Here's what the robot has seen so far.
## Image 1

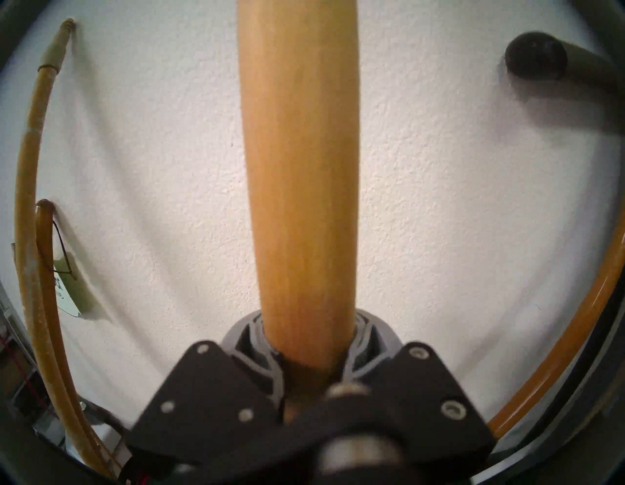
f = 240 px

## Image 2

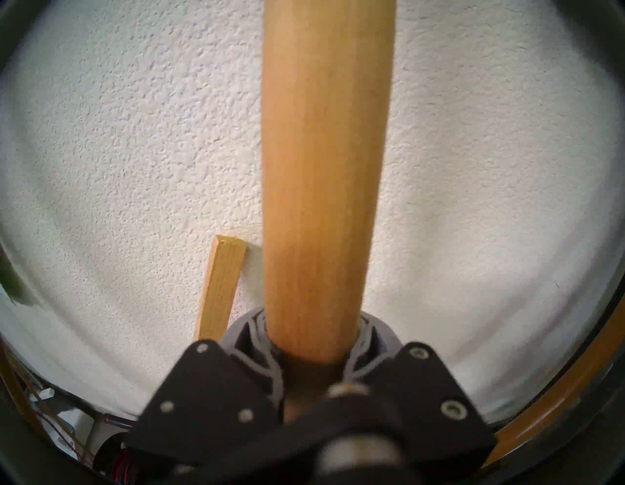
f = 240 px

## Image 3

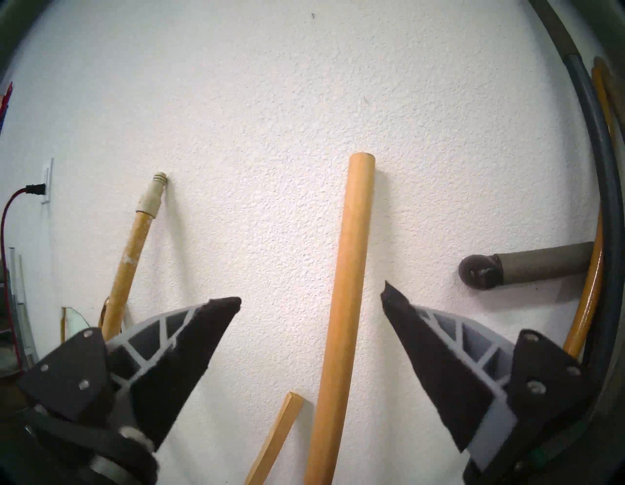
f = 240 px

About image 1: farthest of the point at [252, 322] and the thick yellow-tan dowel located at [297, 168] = the point at [252, 322]
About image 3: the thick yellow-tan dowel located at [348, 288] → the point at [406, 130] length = 19.6 cm
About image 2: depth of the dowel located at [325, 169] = 5.7 cm
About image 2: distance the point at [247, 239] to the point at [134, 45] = 13.7 cm
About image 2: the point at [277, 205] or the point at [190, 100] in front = the point at [277, 205]
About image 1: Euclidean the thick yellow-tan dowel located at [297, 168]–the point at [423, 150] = 17.3 cm
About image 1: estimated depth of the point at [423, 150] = 19.0 cm
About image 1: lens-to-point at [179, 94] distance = 19.3 cm
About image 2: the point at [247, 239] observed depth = 17.2 cm
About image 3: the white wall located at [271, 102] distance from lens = 31.0 cm
